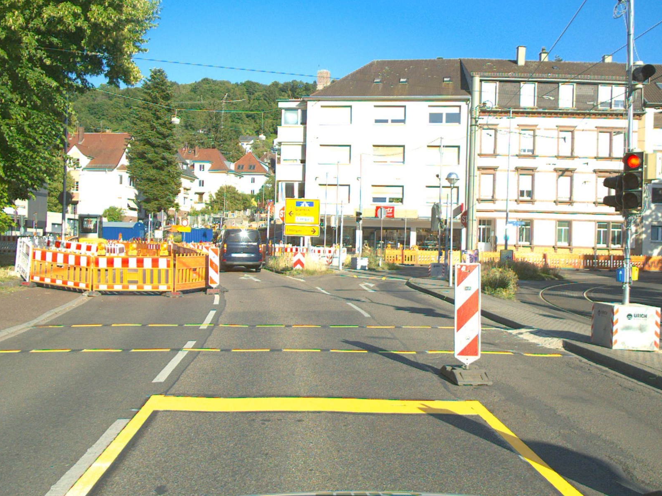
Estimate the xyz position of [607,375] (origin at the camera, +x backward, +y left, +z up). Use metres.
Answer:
(-8.07, -3.33, -1.47)

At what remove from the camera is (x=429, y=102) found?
51.6m

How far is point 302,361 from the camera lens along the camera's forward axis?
8.41 m

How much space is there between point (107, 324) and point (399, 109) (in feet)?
140

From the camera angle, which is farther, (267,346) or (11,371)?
(267,346)

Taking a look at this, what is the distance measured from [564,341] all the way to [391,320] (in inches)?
145

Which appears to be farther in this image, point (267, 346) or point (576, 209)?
point (576, 209)

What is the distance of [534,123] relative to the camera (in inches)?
2013

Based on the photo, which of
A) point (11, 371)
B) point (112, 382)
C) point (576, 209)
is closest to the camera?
point (112, 382)

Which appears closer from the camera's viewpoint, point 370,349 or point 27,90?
point 370,349

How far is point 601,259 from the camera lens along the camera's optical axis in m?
44.9

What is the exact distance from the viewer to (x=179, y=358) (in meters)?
8.59

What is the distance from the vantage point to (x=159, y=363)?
822 cm

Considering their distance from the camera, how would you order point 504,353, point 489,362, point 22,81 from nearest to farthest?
point 489,362
point 504,353
point 22,81

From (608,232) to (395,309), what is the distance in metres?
41.1

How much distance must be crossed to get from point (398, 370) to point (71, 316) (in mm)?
8167

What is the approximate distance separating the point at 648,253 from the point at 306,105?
94.2 feet

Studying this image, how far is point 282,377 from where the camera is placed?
293 inches

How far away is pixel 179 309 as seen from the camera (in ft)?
48.5

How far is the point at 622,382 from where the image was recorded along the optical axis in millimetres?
7592

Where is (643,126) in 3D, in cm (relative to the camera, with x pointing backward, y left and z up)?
(-5098, -2393, 884)

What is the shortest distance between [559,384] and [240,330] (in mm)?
5745

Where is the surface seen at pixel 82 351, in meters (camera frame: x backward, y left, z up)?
(-9.09, 3.38, -1.33)
